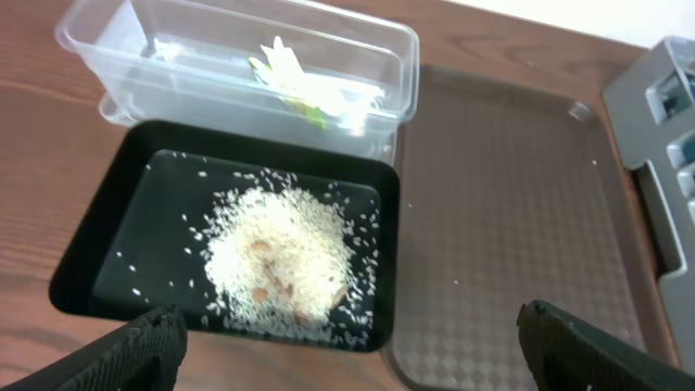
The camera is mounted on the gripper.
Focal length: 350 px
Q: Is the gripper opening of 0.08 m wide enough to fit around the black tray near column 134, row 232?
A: no
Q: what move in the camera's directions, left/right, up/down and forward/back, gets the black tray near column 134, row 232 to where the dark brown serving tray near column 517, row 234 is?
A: 0.393 m right, then 0.009 m down, then 0.071 m forward
